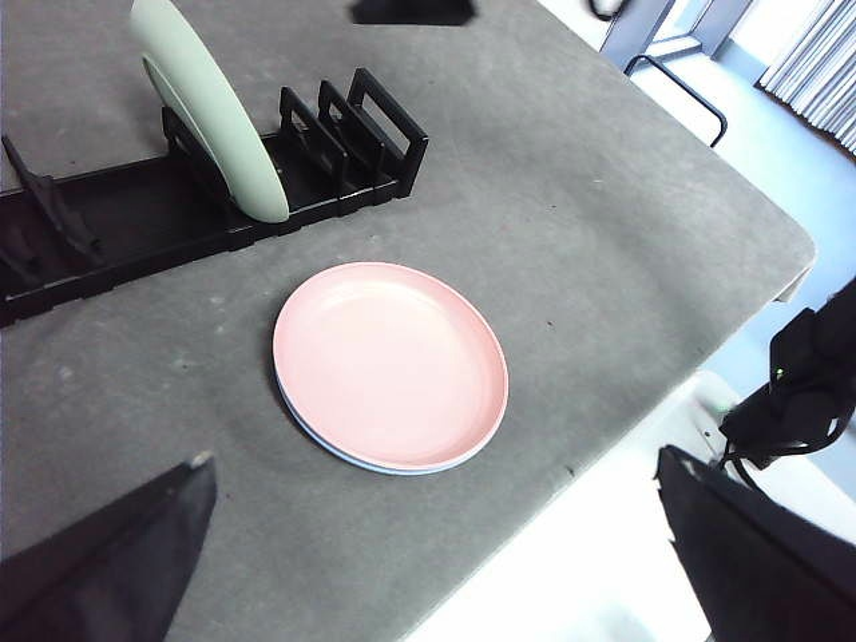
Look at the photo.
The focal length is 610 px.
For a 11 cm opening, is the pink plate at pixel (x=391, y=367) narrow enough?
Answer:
no
